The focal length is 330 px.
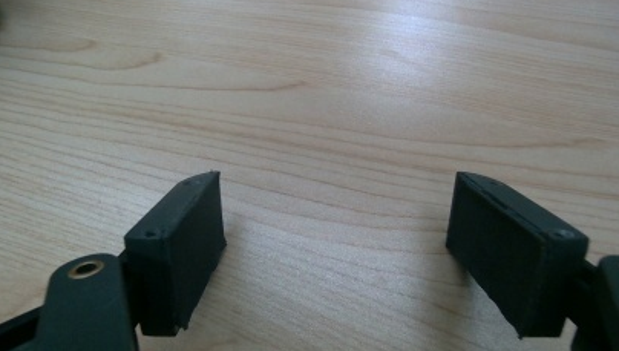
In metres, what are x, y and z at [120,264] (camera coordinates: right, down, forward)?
(-0.037, 0.017, 0.065)

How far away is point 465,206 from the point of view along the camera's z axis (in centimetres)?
8.4

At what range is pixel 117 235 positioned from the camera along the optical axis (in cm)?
10.9

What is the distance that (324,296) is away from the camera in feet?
0.326

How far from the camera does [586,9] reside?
16.4 cm

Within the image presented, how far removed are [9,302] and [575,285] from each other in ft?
0.473

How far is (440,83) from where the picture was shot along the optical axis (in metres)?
0.141

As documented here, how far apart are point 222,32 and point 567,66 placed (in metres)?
0.156

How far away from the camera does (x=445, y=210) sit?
11.3 centimetres

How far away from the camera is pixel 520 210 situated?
7.0 cm

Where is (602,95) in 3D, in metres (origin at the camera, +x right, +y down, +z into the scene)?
(0.122, -0.033, 0.137)

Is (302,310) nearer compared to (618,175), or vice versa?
(302,310)

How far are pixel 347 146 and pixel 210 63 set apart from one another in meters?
0.073

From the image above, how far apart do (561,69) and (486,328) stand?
119 millimetres

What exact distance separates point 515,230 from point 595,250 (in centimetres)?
6.4

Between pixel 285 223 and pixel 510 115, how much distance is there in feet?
0.326

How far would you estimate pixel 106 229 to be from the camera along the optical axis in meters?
0.110

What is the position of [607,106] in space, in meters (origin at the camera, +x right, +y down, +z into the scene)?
(0.121, -0.028, 0.134)

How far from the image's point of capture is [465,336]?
9.4 cm

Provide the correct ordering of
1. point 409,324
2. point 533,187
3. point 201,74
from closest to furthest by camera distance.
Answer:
point 409,324
point 533,187
point 201,74

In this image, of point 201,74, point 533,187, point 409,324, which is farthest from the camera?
point 201,74

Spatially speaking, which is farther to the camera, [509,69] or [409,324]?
[509,69]

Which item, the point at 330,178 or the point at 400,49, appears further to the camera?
the point at 400,49
